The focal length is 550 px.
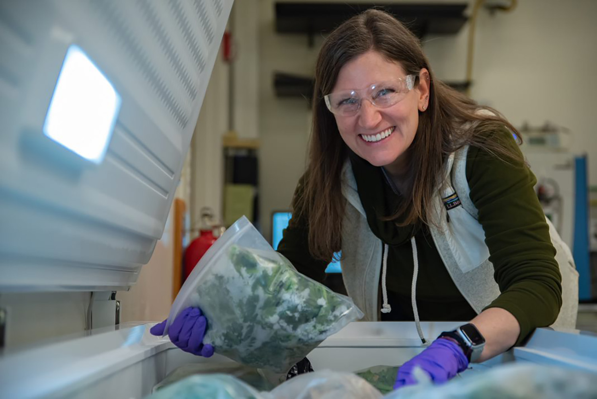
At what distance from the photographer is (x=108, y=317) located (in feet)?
3.34

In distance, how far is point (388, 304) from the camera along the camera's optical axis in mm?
1447

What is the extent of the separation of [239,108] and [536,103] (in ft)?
8.28

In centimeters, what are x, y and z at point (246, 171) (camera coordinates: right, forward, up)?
(-39, 407, 21)

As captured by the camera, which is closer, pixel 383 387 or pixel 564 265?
pixel 383 387

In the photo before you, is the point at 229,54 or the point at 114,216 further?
the point at 229,54

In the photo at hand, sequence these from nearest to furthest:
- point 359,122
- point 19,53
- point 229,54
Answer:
point 19,53
point 359,122
point 229,54

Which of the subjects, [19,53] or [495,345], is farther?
[495,345]

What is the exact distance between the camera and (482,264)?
1.26 meters

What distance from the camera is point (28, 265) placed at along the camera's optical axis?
0.60 meters

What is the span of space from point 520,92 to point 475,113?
379 cm

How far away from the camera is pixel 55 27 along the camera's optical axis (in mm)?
504

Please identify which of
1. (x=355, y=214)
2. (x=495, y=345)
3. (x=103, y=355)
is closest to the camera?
(x=103, y=355)

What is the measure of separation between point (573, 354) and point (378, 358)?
0.35 metres

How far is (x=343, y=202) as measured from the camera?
54.3 inches

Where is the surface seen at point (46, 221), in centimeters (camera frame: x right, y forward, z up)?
(-27, 59, -2)

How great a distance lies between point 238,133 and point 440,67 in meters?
1.79

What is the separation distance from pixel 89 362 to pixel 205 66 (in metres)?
0.55

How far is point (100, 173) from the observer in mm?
694

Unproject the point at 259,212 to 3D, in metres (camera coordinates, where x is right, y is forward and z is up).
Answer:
(-0.31, 4.39, -0.10)

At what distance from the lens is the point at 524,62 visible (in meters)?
4.73

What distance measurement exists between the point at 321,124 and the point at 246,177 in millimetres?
2708

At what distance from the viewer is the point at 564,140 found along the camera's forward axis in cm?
465
